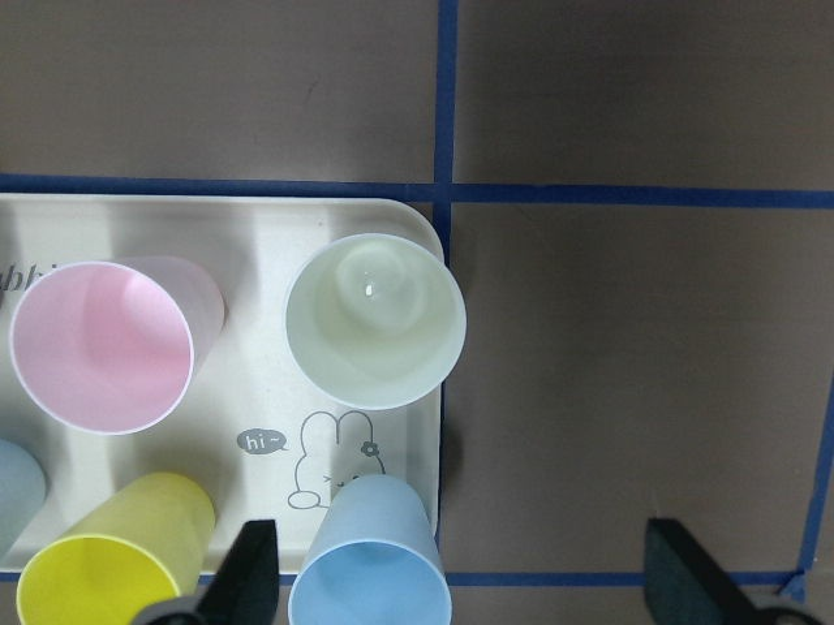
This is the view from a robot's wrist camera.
To grasp the pink cup near (111, 339), the jaws have to slide left.
To grasp the yellow cup near (132, 576), the jaws have to slide left.
In my own camera frame, to point at the yellow cup near (132, 576) I have to go down.
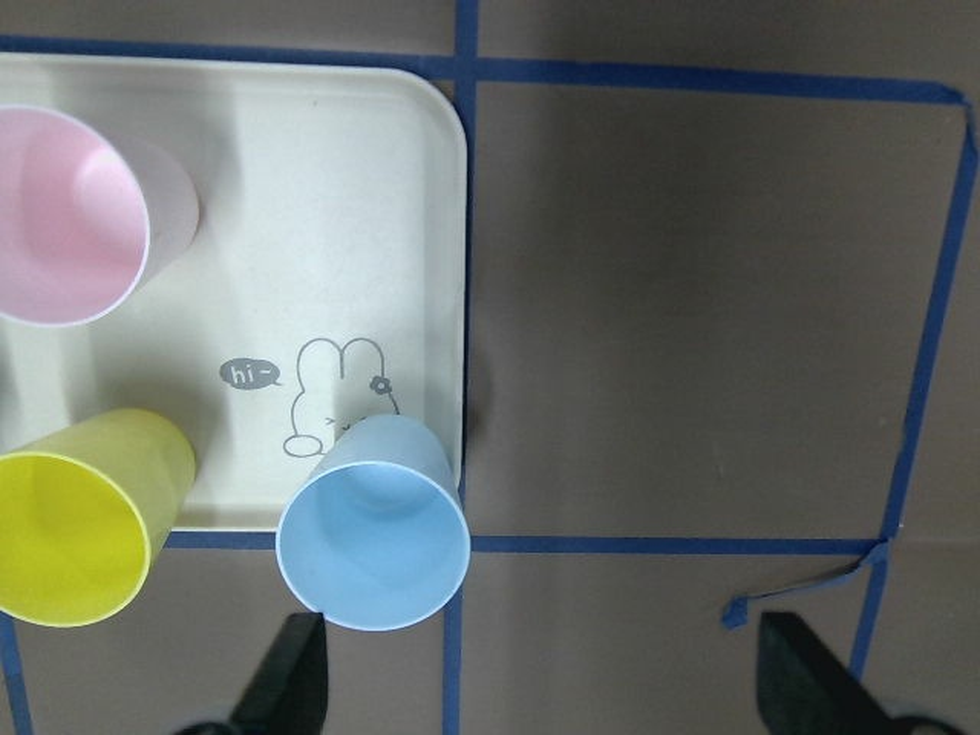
To grasp the pink cup near (97, 213), the jaws have to slide left.
To grasp the blue cup near (372, 536), the jaws have to slide left.
In my own camera frame, to point at the pink cup near (97, 213) I have to go up.
